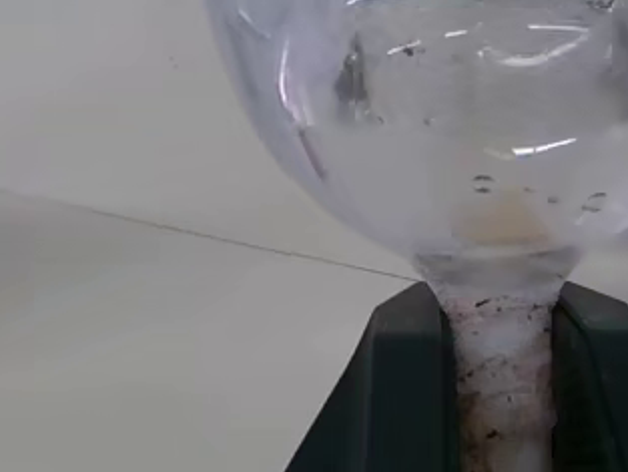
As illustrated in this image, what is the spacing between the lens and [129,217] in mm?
287

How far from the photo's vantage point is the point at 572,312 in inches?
3.04

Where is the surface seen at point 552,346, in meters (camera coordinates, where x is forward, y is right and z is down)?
(0.080, 0.025, 0.011)

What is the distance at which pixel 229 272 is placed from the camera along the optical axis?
0.250m

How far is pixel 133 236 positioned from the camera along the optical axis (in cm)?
27.7

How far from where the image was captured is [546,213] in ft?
0.297

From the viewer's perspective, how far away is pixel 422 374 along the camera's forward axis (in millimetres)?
70

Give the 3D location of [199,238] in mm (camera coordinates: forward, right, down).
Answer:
(268, -37, 0)

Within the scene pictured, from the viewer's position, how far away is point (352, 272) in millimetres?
235

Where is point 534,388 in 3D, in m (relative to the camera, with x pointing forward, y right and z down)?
(0.080, 0.023, 0.016)

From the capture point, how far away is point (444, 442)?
0.064 m

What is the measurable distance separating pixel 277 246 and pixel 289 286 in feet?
0.070

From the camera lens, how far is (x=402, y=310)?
0.081m
